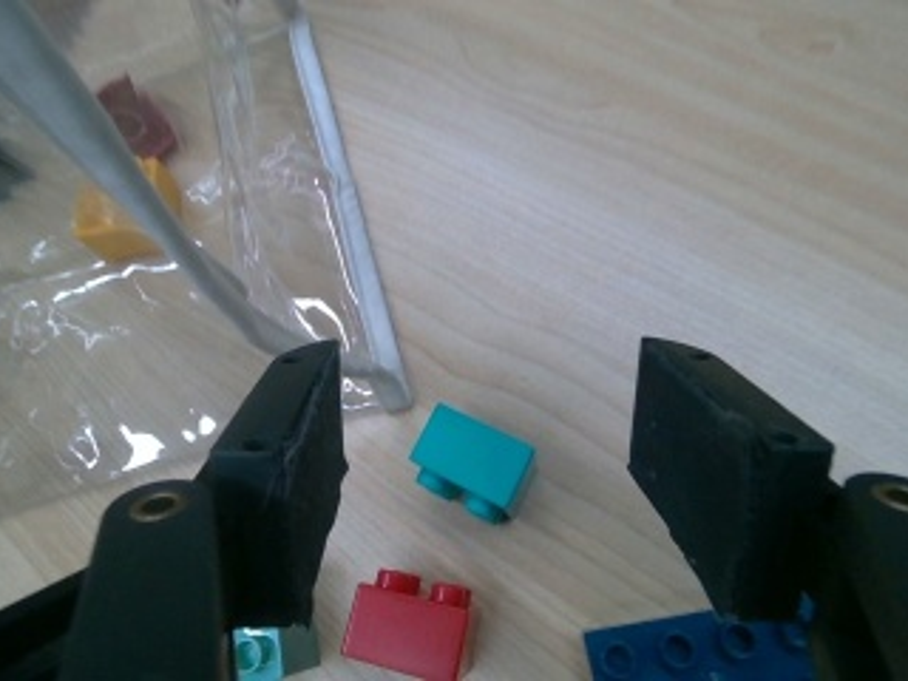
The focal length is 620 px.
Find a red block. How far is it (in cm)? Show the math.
Pixel: (404, 631)
Edges: (354, 610), (467, 638)
Size in pixels = √((467 - 354)² + (638 - 610)²) = 116 px
Physical size ≈ 3.1 cm
Distance = focal length · physical size / size in pixels = 620 · 3.1 / 116 = 16.6 cm
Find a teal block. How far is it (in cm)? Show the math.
Pixel: (472, 461)
Edges: (418, 440), (526, 490)
Size in pixels = √((526 - 418)² + (490 - 440)²) = 119 px
Physical size ≈ 3.4 cm
Distance = focal length · physical size / size in pixels = 620 · 3.4 / 119 = 17.7 cm
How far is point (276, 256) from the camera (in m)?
0.25
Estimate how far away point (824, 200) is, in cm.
21.7
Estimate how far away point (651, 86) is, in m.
0.25
